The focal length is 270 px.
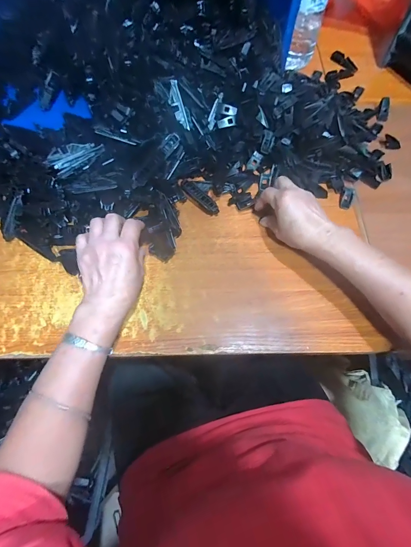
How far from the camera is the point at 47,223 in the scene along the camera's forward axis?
1.416 feet

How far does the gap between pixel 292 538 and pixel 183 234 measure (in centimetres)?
37.3

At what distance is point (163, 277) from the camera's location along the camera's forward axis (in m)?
0.422

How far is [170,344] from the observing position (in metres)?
0.384

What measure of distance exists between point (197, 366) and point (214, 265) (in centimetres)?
19.7

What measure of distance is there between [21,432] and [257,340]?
28.6 cm

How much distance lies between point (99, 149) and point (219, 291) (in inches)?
11.46

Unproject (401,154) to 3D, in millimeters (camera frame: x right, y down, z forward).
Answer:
(374, -226, 519)

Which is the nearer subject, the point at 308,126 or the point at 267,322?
the point at 267,322

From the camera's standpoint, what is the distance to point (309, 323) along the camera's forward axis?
395mm

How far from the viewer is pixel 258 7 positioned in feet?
1.492

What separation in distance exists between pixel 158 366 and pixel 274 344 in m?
0.218

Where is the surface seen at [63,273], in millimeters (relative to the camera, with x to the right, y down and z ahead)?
(-221, 0, 425)

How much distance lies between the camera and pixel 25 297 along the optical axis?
408mm

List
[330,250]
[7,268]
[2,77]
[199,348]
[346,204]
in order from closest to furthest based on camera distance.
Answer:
[330,250]
[199,348]
[7,268]
[346,204]
[2,77]

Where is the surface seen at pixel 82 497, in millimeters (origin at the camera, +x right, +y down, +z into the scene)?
(-270, 493, 598)

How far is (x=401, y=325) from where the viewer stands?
31.6 cm

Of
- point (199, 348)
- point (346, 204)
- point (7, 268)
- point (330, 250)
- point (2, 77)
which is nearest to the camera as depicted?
point (330, 250)

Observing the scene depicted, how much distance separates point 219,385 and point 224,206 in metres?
0.317

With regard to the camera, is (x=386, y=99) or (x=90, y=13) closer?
(x=90, y=13)

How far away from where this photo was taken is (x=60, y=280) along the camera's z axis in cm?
41.9

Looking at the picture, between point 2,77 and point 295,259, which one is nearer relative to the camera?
point 295,259

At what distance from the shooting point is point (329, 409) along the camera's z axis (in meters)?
0.444
